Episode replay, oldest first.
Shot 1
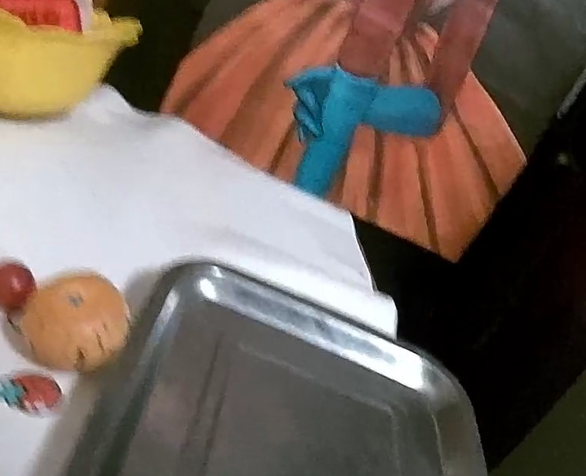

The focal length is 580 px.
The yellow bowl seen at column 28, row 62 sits 0.43 m from the camera.
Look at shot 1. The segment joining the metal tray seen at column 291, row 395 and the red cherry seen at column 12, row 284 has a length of 0.16 m.
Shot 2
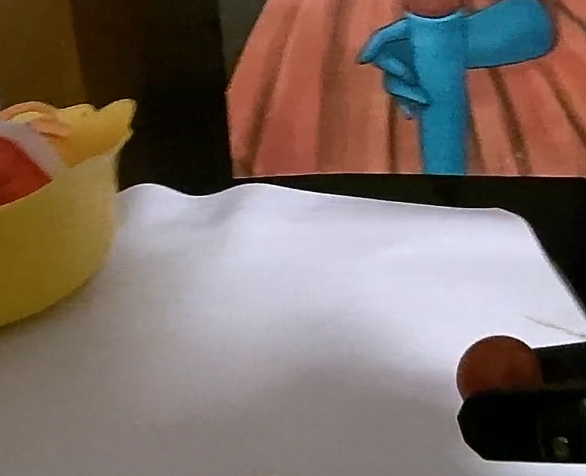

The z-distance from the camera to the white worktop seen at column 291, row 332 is 0.33 m.
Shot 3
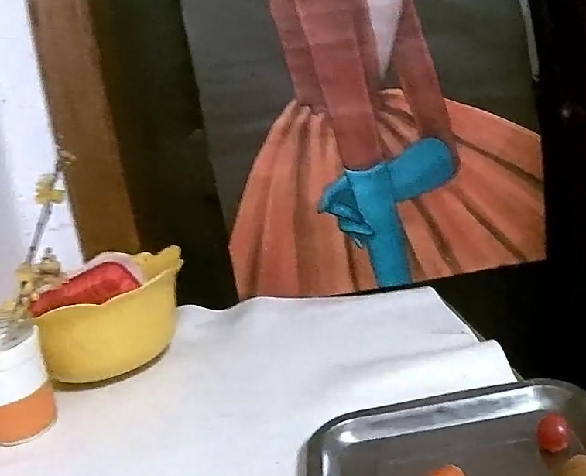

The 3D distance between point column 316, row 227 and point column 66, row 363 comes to 0.55 m.
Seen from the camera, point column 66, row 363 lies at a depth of 0.54 m.
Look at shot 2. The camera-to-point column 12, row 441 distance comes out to 0.26 m.
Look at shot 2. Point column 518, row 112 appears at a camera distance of 0.73 m.
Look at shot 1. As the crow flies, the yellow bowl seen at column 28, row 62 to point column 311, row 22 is 0.53 m.
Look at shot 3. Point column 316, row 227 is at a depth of 1.00 m.
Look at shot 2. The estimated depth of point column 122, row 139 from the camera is 0.34 m.
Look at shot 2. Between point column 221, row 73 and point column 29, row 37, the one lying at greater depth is point column 221, row 73.
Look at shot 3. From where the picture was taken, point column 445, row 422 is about 0.39 m away.
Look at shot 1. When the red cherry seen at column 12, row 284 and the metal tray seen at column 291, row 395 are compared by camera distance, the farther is the metal tray.
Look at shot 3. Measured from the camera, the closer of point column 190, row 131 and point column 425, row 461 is point column 425, row 461.
